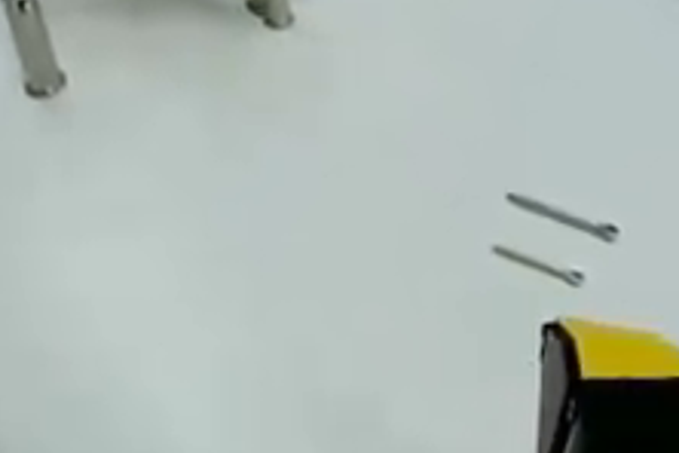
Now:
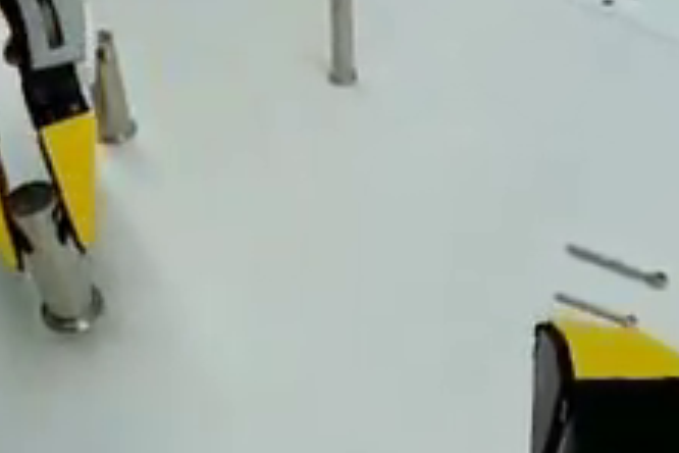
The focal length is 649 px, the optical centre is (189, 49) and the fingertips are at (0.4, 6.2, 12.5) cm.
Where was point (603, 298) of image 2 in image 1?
[547, 252]
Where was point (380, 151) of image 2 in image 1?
[323, 98]
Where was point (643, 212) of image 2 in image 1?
[602, 163]
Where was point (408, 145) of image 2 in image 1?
[348, 90]
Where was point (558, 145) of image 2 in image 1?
[507, 88]
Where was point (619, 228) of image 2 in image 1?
[572, 177]
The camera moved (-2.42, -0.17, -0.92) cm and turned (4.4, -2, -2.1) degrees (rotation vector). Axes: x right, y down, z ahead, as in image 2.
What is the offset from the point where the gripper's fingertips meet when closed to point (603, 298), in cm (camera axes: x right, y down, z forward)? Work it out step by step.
In image 1: (547, 252)
Lens distortion: too large to triangulate
Depth by eye ≈ 21.7 cm
Right of the camera ≈ 17.4 cm
Down from the camera ≈ 10.5 cm
Offset = (right, down, depth) − fingertips = (17.4, 10.5, 21.7) − (0.4, 6.2, 12.5) = (17.0, 4.3, 9.2) cm
Would closing now pinch that exact spot? no
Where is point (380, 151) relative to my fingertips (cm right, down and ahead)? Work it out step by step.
In image 1: (323, 98)
Lens distortion: too large to triangulate
Depth by eye ≈ 33.3 cm
Right of the camera ≈ 10.2 cm
Down from the camera ≈ 5.4 cm
Offset = (right, down, depth) − fingertips = (10.2, 5.4, 33.3) − (0.4, 6.2, 12.5) = (9.8, -0.8, 20.8) cm
Would closing now pinch that exact spot? no
